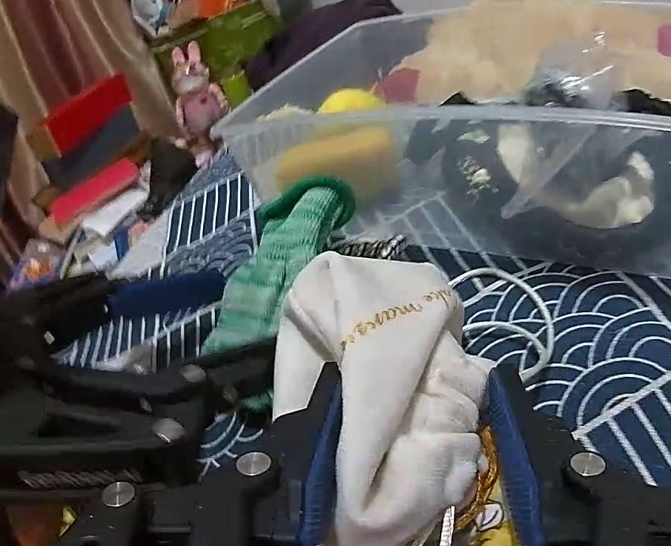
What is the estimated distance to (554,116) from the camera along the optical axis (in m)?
0.12

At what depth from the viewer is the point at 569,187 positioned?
137 millimetres

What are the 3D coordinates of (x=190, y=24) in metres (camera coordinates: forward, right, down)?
(1.374, -0.538, -0.844)

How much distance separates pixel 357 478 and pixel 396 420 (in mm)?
16

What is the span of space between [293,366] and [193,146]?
111.2 cm

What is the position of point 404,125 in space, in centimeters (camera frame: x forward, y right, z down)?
(15.5, 2.3, -5.2)

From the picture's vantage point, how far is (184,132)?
3.607ft

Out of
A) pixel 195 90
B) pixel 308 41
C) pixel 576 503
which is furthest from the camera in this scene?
pixel 195 90

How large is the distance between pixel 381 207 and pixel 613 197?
99 mm

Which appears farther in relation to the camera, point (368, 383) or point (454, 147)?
point (454, 147)

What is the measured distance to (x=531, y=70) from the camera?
0.847ft

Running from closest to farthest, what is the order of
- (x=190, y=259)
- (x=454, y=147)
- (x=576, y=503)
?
(x=576, y=503), (x=454, y=147), (x=190, y=259)

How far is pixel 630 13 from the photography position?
191mm

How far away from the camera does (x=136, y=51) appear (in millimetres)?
1530

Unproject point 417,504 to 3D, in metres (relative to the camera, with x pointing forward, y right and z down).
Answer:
(0.089, 0.016, 0.050)

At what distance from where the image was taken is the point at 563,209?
0.479 ft

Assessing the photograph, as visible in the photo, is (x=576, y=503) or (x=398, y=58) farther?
(x=398, y=58)

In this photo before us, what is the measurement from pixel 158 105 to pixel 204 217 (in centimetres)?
159.5

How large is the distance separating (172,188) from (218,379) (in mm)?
658

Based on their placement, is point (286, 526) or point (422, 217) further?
point (422, 217)

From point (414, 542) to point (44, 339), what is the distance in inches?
5.98

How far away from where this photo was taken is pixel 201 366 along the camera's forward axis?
0.13m

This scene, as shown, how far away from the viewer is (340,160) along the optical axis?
188 millimetres
